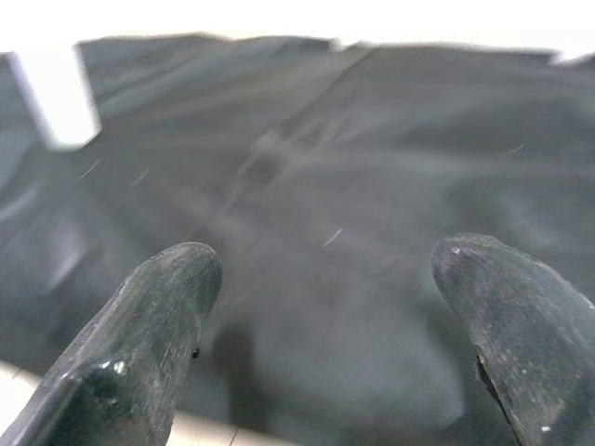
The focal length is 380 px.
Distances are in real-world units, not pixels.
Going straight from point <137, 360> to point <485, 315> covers 7 centimetres.
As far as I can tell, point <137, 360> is 6 centimetres from the camera.
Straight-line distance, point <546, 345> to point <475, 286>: 2 centimetres.
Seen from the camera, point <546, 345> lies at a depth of 6 centimetres.
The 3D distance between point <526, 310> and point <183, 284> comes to 7 centimetres.
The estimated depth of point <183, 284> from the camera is 8 centimetres.
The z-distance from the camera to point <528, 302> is 7 centimetres.
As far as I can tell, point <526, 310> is 7 centimetres from the camera.
